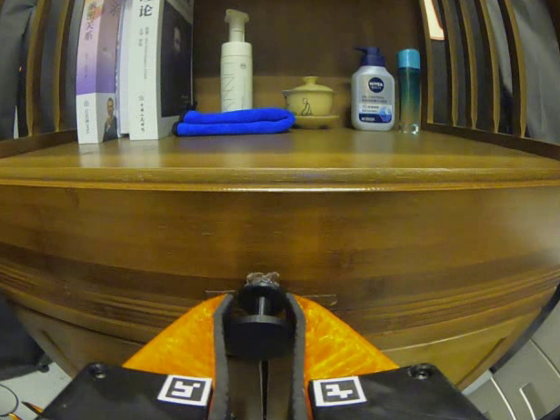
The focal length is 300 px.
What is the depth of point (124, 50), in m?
0.291
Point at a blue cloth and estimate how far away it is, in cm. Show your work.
Location: (245, 122)
Opposite edges: (177, 124), (293, 120)
Span in pixels = sqrt((293 - 177)^2 + (124 - 120)^2) = 116 px
Physical span ≈ 13.2 cm
Depth = focal length * physical span / span in pixels = 300 * 13.2 / 116 = 34.1 cm
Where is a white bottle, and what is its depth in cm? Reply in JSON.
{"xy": [237, 49], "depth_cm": 35.6}
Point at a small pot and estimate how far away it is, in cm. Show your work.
Location: (306, 99)
Opposite edges: (284, 96), (333, 96)
Span in pixels = 333 - 284 = 49 px
Physical span ≈ 6.8 cm
Depth = focal length * physical span / span in pixels = 300 * 6.8 / 49 = 41.6 cm
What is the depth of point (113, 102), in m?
0.309
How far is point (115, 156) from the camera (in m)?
0.195
